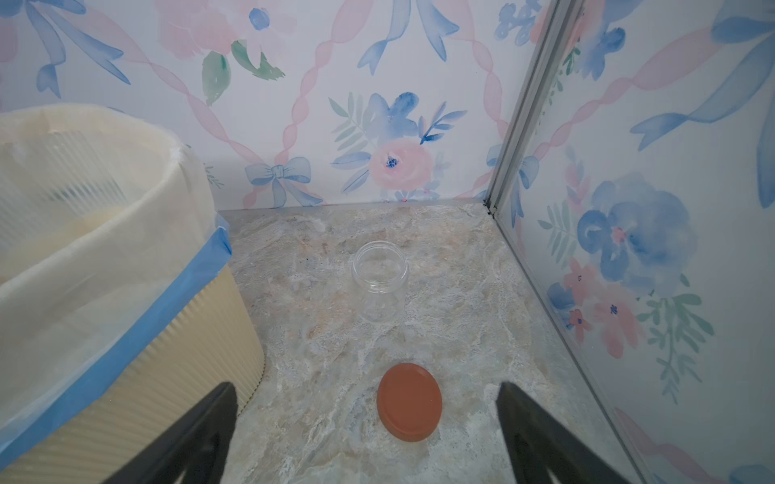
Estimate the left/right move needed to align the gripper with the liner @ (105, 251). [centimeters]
14.0 cm left

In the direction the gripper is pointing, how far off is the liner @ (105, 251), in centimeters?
6.2 cm

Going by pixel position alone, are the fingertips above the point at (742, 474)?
yes

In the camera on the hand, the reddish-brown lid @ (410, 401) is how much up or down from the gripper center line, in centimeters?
23.5 cm down

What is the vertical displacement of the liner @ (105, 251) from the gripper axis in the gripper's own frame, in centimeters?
2.0 cm up

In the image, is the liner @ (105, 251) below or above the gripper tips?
above

